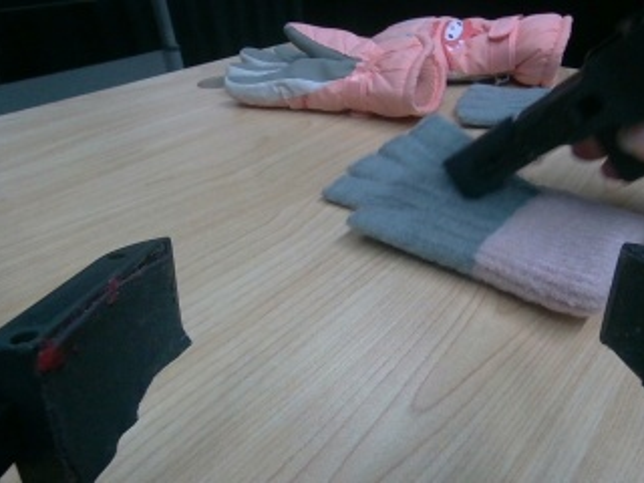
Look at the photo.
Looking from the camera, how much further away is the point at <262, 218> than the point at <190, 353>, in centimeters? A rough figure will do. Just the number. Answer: 7
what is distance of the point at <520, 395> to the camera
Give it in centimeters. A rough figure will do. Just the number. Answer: 14
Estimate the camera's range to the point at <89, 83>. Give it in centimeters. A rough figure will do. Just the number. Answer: 145
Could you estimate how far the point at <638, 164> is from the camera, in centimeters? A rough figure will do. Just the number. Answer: 18
